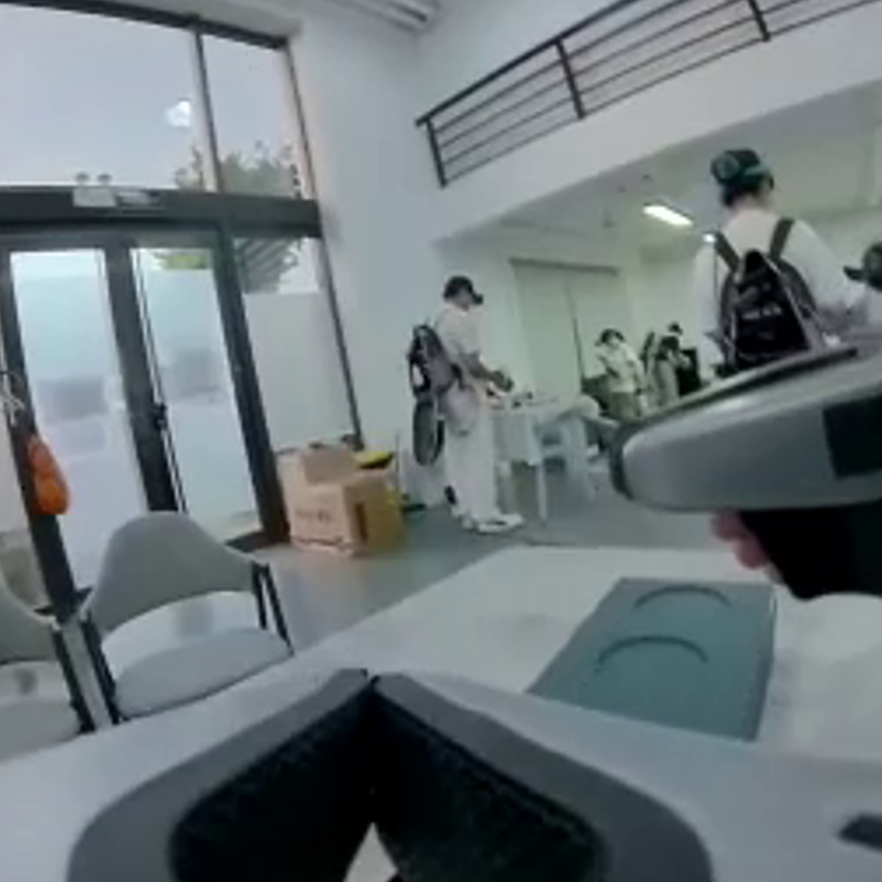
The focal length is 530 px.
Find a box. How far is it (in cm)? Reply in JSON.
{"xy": [355, 516], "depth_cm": 354.1}
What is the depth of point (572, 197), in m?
4.302
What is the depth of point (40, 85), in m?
2.923
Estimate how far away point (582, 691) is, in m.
0.341
